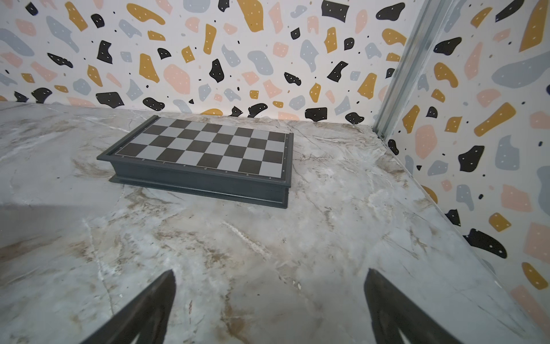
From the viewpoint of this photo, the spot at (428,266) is 208 mm away.
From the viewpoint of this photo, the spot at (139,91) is 446 mm away.
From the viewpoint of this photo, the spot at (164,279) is 87 mm away.
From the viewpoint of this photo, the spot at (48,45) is 396 mm away.
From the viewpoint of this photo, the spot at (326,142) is 385 mm away.
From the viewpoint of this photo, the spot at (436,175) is 349 mm away.
